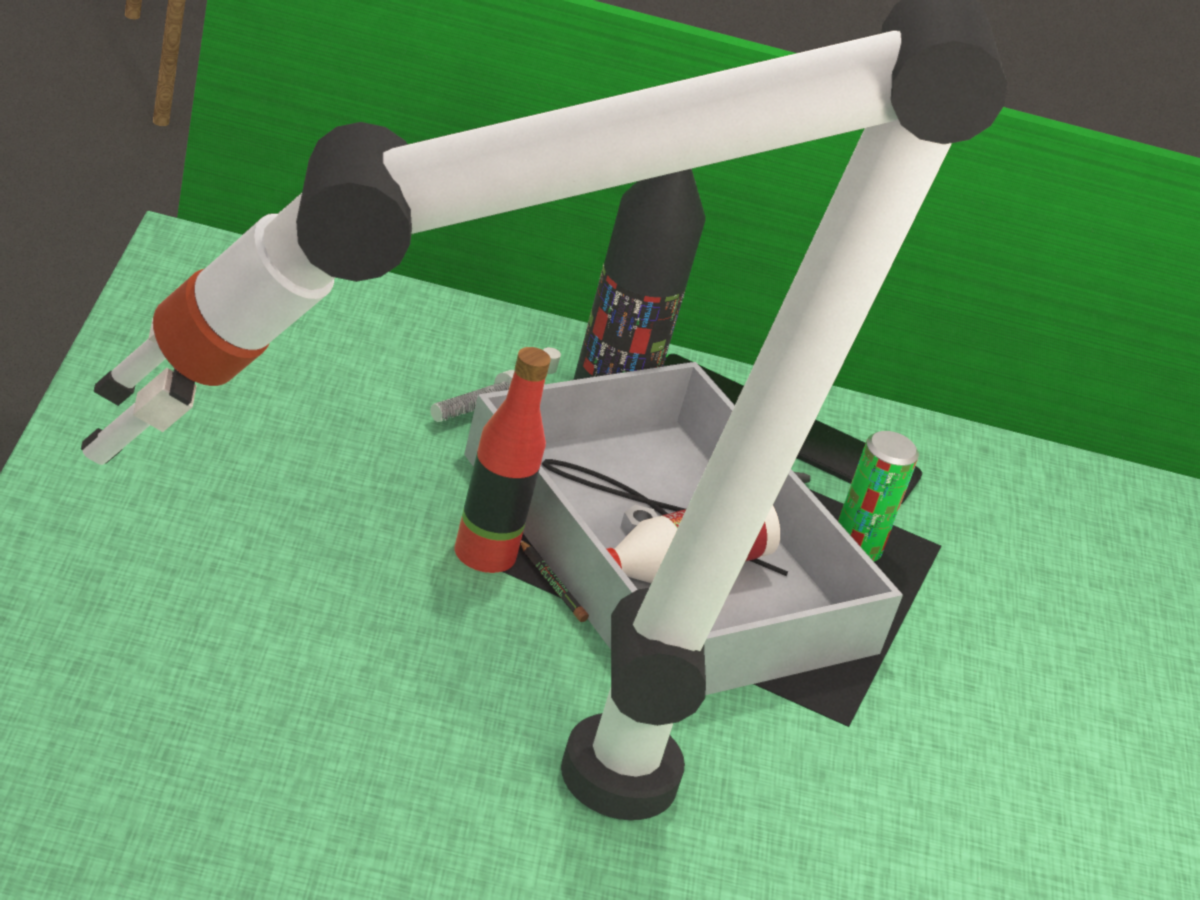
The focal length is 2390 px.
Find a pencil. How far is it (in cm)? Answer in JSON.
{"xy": [555, 582], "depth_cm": 225.0}
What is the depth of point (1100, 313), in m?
2.825
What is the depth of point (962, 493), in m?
2.539
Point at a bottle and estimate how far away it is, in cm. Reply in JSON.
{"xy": [505, 471], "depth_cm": 218.4}
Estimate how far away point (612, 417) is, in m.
2.463
